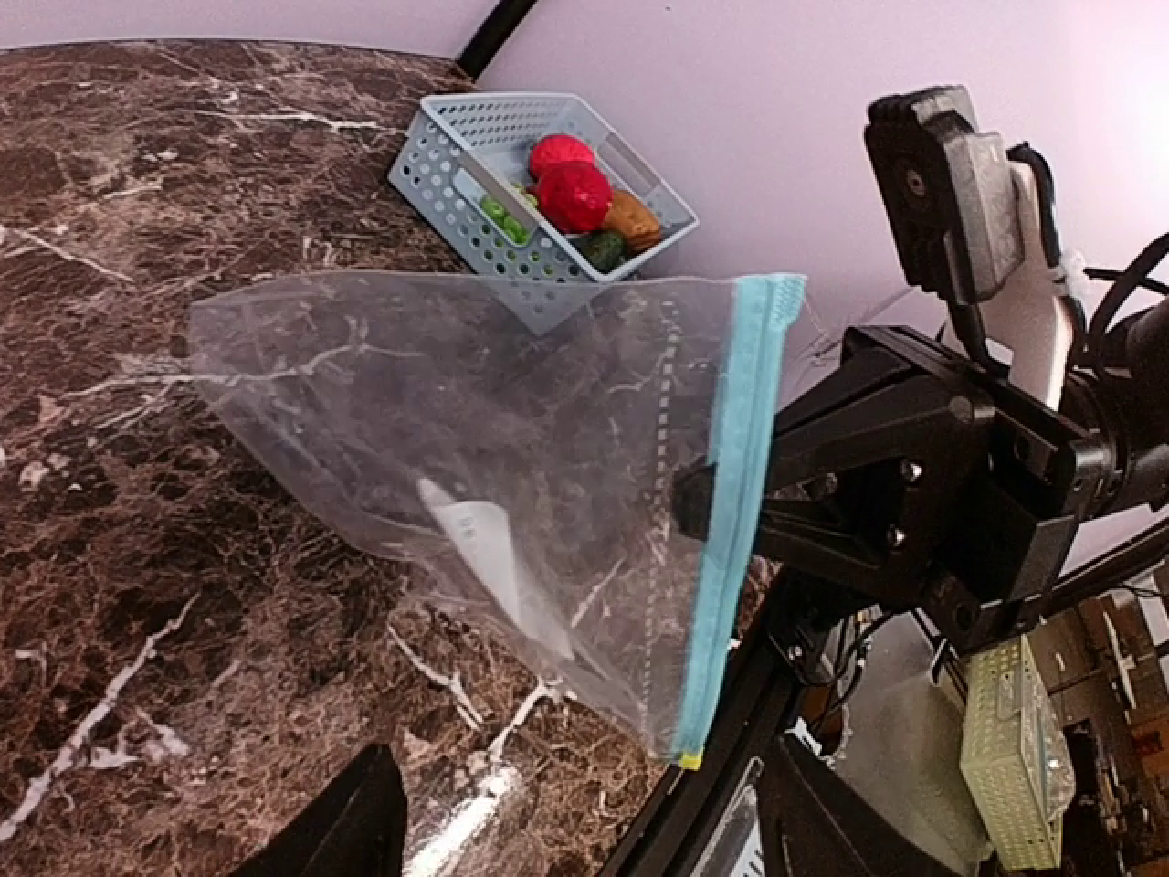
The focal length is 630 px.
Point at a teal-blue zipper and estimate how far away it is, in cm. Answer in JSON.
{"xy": [769, 300], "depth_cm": 13.0}
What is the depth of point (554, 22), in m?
0.697
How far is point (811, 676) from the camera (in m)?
0.481
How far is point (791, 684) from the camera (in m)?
0.473
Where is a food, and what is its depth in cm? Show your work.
Position in the image: (574, 192)
Edges: (537, 197), (612, 197)
Size in the image = 612 - 537 = 75 px
True size ≈ 7.2 cm
Depth = focal length · true size / size in the image = 630 · 7.2 / 75 = 60.5 cm
